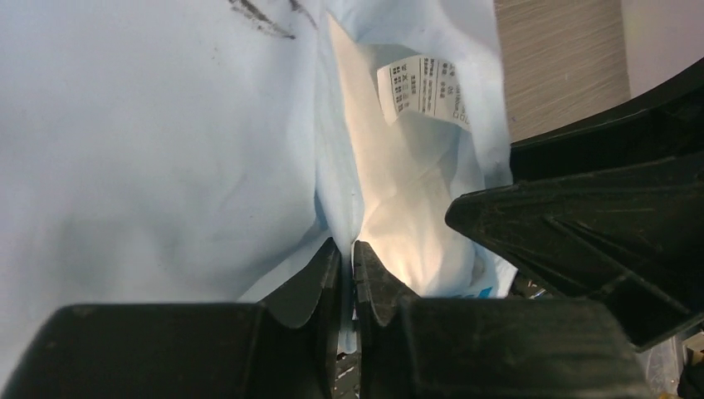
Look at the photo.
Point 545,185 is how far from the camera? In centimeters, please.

12.8 centimeters

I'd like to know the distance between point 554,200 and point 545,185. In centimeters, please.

0.6 centimeters

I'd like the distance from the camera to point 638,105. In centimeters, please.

14.2 centimeters

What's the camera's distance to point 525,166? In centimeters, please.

16.8 centimeters

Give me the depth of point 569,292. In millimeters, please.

138 millimeters

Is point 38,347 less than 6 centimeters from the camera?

Yes

